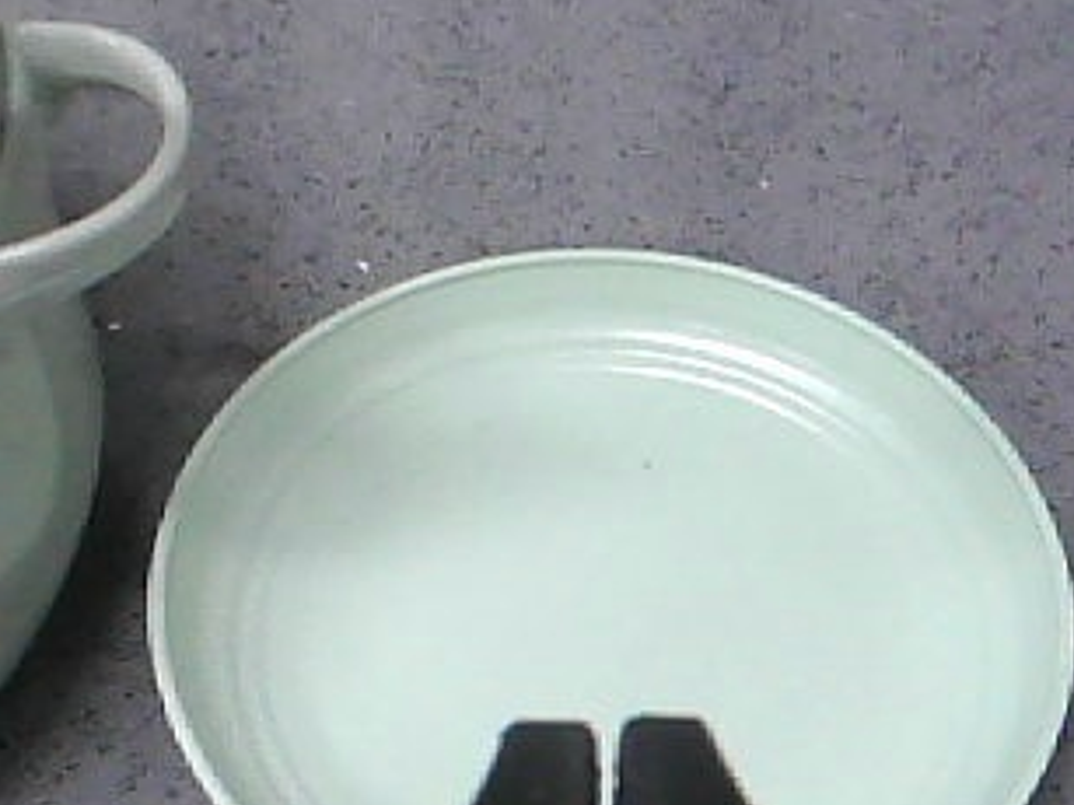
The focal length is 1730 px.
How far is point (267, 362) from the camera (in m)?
0.444
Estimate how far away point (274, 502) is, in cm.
39.3
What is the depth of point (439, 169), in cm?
50.2
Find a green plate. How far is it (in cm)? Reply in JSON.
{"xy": [599, 488], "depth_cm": 41.2}
